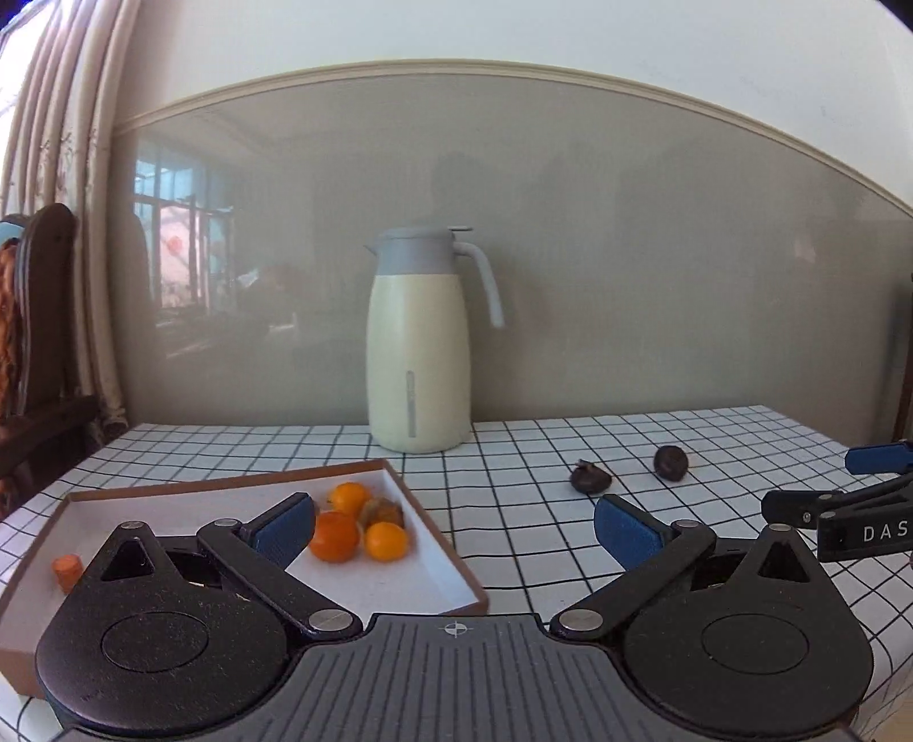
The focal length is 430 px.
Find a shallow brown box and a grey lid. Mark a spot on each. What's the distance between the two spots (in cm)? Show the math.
Shallow brown box: at (451, 577), depth ≈ 26.0 cm
Grey lid: at (416, 252), depth ≈ 47.6 cm
Offset in the image plane ≈ 28.6 cm
Depth offset = 47.6 - 26.0 = 21.6 cm
Straight-line distance = √(offset in the image plane² + depth offset²) = √(28.6² + 21.6²) = 35.8 cm
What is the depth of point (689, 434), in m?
0.568
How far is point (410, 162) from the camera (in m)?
0.566
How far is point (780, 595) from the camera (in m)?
0.055
